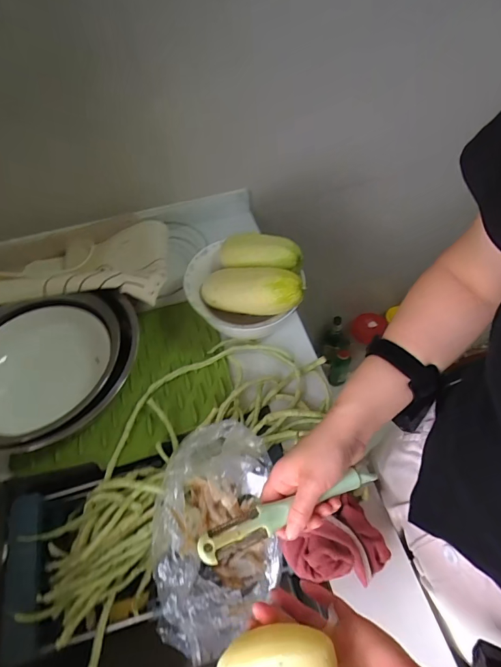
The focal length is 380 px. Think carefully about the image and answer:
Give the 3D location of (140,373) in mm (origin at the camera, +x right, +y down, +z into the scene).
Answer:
(-198, 72, 687)

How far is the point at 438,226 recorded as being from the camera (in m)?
1.32

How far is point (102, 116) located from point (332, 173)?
1.984ft

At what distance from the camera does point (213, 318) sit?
0.62 meters

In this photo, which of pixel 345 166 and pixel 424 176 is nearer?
pixel 345 166

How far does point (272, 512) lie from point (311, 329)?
1.06 meters

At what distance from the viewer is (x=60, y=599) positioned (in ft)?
1.52

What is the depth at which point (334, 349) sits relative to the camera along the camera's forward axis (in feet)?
4.86

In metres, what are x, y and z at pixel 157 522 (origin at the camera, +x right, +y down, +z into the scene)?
(-0.122, 0.249, 0.501)

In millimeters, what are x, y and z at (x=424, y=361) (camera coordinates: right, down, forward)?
(178, 28, 392)

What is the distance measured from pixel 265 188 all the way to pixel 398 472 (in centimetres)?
66.6

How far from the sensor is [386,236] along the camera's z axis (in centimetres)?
126.0

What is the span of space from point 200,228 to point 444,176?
2.722 feet

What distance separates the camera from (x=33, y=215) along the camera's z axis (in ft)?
2.71

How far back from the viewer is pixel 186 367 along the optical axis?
0.63 meters

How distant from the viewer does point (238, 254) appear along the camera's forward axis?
630 millimetres

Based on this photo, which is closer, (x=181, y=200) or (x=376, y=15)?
(x=376, y=15)

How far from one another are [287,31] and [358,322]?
112.6 centimetres

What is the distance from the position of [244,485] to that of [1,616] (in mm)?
341

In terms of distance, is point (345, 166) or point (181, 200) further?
point (345, 166)

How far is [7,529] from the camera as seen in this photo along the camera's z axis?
20.48 inches

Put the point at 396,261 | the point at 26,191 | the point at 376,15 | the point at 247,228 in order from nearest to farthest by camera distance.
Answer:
the point at 376,15, the point at 26,191, the point at 247,228, the point at 396,261

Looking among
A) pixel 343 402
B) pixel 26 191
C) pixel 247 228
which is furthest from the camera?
pixel 247 228
